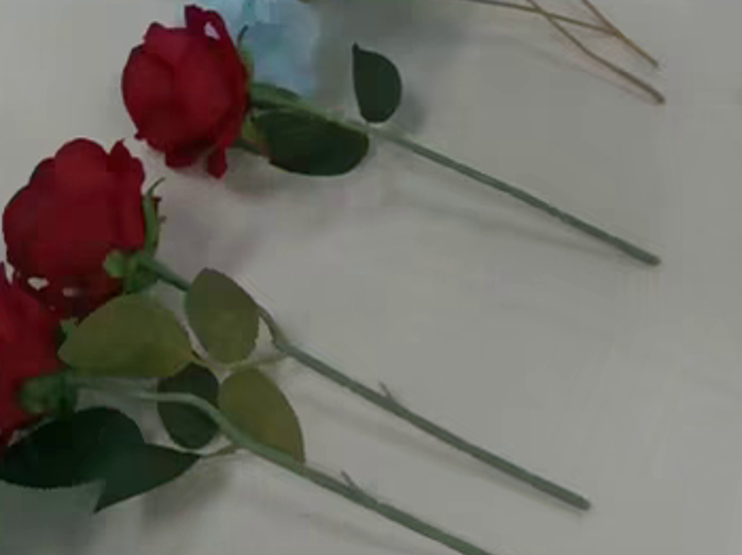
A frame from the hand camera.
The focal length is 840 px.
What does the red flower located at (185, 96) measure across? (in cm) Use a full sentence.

For the red flower located at (185, 96), the width is 6.5 cm.

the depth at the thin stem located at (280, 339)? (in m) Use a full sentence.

The depth of the thin stem located at (280, 339) is 0.432 m.

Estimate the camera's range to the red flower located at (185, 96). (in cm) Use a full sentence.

In camera coordinates, the red flower located at (185, 96) has a depth of 42.7 cm.

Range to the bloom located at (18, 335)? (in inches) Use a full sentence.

Seen from the camera, the bloom located at (18, 335) lies at a depth of 13.7 in.

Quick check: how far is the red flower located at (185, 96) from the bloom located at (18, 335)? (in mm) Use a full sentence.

The red flower located at (185, 96) and the bloom located at (18, 335) sit about 156 mm from each other.

